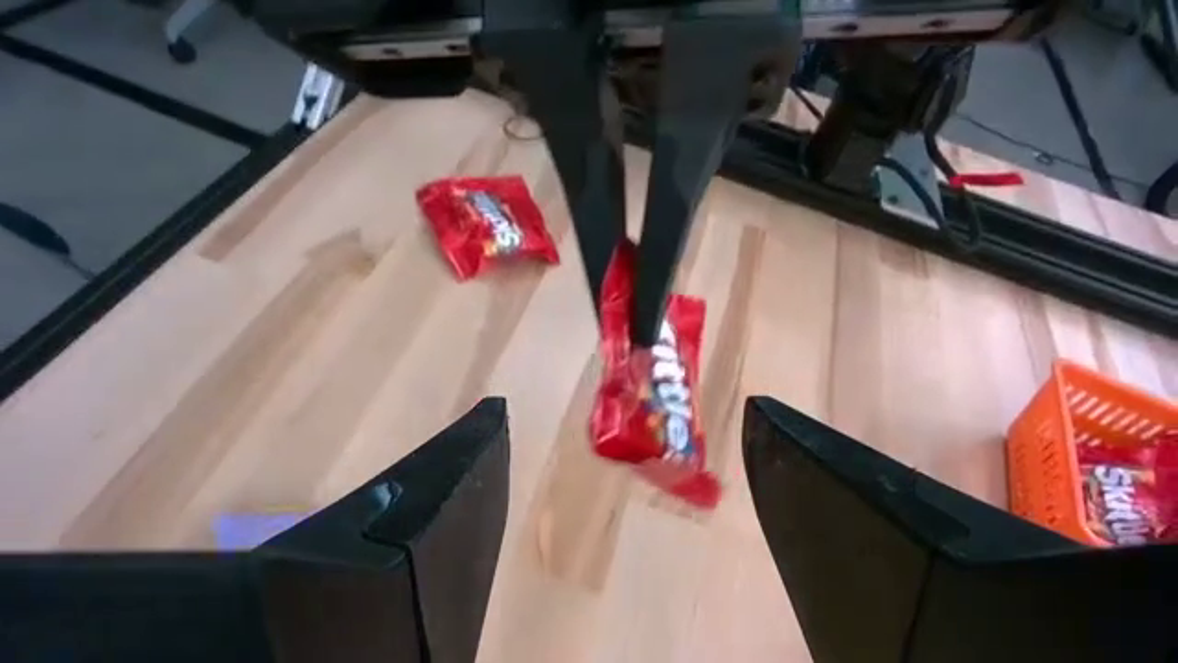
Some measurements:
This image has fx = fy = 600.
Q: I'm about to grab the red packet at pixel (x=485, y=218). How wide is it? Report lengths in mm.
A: 69 mm.
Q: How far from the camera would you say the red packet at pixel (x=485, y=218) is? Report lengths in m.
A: 0.371 m.
